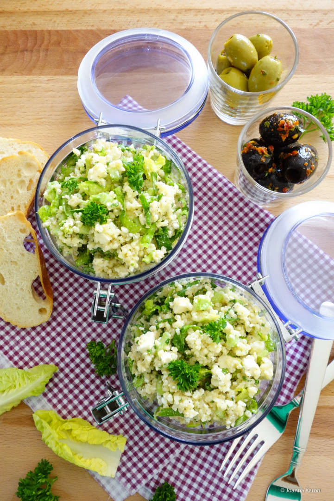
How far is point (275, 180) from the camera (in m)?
0.511
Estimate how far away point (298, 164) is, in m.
0.504
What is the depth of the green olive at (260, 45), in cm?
52.2
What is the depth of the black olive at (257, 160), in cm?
50.8
